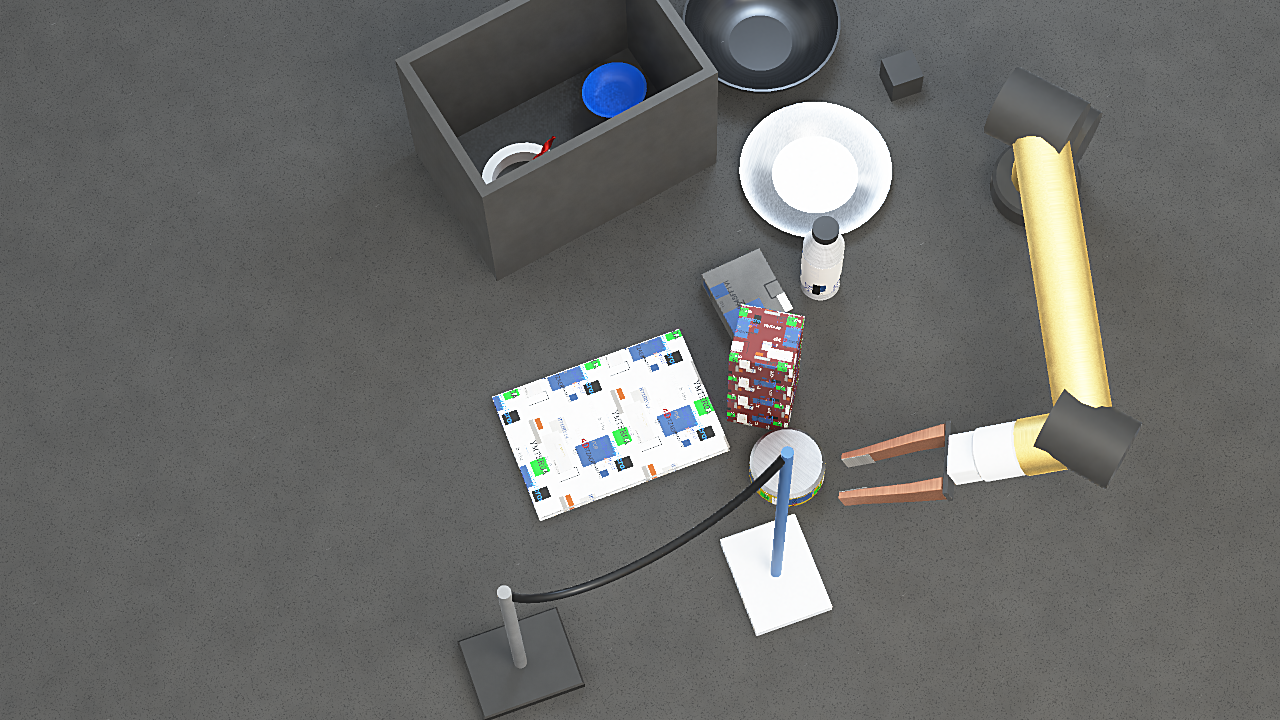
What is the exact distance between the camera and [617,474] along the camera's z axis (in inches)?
110.80

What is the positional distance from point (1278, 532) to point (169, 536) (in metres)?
1.240

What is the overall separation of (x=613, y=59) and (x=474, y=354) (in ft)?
1.367

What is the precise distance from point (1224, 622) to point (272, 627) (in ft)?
3.441

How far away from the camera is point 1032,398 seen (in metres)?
2.851

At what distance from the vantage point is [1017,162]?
2647 millimetres

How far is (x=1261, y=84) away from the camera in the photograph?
3.001 meters

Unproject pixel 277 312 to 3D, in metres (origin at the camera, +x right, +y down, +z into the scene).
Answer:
(-0.422, -0.055, 2.912)

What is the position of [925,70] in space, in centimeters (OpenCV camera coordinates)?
(34.5, -35.0, 301.8)

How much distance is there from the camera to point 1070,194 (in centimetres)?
262.1

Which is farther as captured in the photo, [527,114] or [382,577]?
[527,114]

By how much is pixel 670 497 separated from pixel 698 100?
0.447 metres

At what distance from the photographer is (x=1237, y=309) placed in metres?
2.889

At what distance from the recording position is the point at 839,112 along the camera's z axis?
298.0 centimetres

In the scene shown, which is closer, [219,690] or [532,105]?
[219,690]

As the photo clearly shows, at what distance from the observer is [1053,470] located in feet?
8.557
